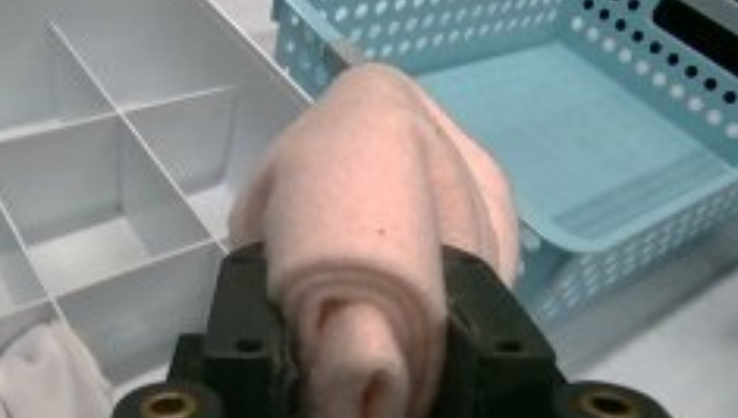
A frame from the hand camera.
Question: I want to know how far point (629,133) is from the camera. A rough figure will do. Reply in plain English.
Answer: In this image, the depth of point (629,133) is roughly 482 mm.

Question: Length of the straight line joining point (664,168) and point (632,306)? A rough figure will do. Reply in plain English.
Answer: distance from point (664,168) to point (632,306) is roughly 135 mm

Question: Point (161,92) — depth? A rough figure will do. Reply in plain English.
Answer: Point (161,92) is at a depth of 352 mm.

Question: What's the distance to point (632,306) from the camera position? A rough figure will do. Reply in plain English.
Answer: The depth at point (632,306) is 363 mm.

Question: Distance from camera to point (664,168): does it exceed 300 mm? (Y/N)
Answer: Y

